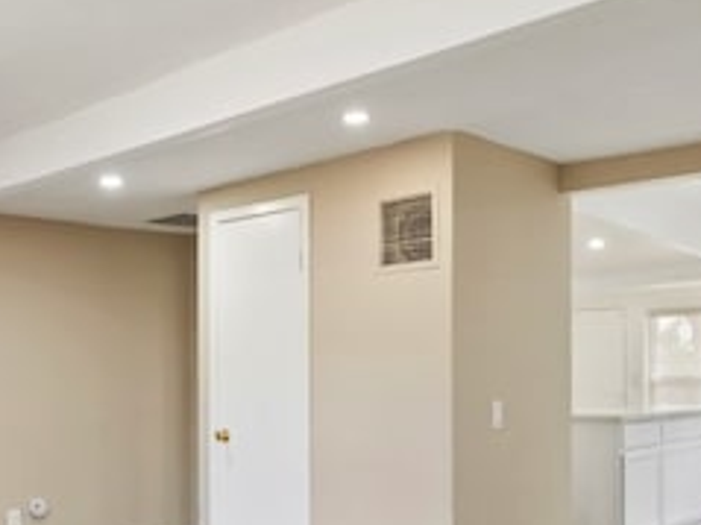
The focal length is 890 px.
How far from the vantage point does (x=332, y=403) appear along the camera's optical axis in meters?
4.25

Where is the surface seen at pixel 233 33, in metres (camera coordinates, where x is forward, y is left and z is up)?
(2.89, 0.37, 0.71)

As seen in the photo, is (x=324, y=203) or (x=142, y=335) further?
(x=142, y=335)

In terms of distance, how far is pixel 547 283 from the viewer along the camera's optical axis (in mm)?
4555

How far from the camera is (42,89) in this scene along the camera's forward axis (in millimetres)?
3392

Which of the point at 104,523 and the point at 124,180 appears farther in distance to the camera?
the point at 104,523

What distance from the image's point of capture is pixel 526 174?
4424 millimetres

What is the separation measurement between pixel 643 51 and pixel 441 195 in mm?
1179

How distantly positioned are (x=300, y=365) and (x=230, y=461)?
2.45ft

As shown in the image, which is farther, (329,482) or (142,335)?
(142,335)

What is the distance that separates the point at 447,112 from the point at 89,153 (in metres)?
1.44

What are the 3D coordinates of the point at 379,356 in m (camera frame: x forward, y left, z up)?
(4.09, -0.13, -0.45)

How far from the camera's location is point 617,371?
331 inches

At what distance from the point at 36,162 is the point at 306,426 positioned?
175cm

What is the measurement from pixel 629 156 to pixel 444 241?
1127 mm

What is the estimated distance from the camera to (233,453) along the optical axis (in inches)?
185

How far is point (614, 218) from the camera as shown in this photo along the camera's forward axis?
5.82m

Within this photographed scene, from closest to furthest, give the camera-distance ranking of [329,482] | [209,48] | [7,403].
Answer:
[209,48] → [329,482] → [7,403]

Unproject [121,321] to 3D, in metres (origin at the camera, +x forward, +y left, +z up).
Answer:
(6.17, 1.61, -0.43)

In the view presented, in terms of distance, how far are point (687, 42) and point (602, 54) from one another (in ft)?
0.83

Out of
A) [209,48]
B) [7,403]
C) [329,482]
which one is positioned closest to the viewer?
[209,48]

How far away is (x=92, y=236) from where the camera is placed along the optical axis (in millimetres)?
6088

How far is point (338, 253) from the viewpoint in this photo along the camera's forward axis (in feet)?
14.1
